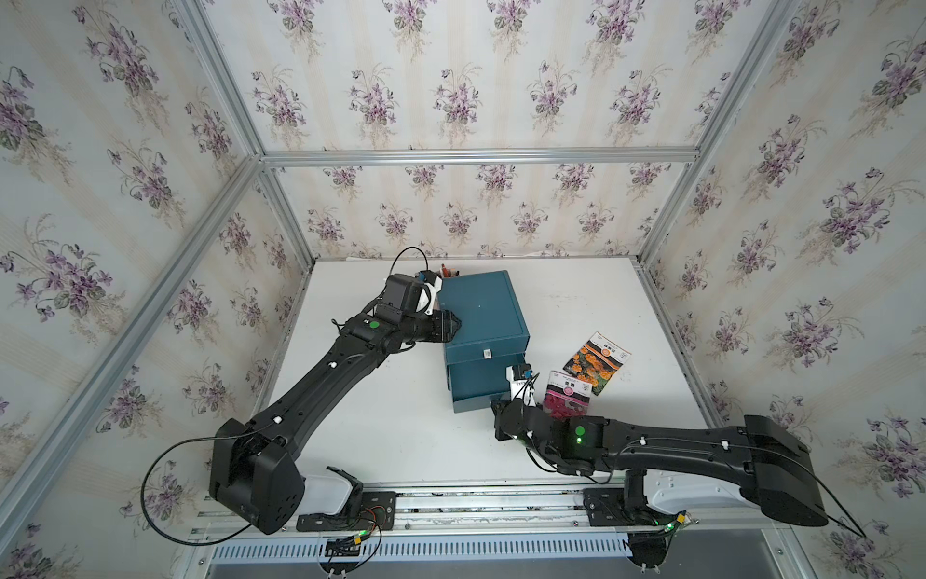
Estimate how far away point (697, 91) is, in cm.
86.4
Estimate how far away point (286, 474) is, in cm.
40.6
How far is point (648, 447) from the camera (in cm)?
49.7
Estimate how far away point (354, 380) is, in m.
0.52
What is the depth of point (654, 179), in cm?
104.8
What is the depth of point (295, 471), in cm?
42.1
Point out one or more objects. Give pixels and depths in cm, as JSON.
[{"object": "white slotted cable duct", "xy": [605, 543], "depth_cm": 71.4}, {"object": "aluminium frame back bar", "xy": [409, 154], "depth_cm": 96.9}, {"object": "aluminium base rail", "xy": [469, 507], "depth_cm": 76.3}]
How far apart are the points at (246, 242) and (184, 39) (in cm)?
43.8
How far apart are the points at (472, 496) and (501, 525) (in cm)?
8.1
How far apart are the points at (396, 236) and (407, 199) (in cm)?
14.9
